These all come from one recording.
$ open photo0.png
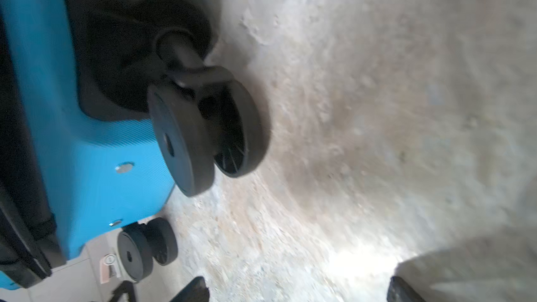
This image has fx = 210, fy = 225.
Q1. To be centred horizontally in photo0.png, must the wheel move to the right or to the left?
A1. right

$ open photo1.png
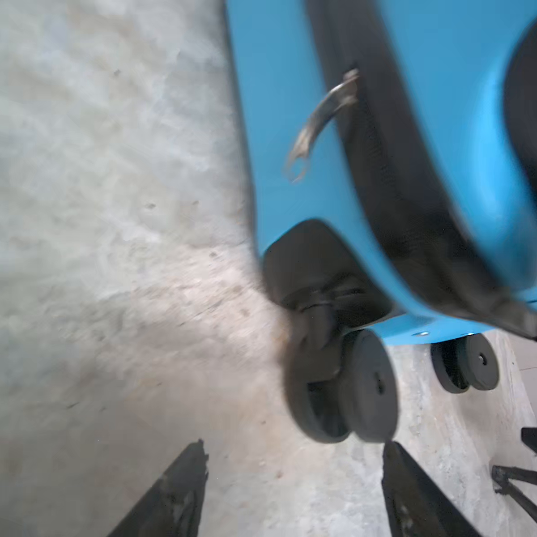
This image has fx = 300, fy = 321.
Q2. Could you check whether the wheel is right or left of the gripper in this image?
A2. right

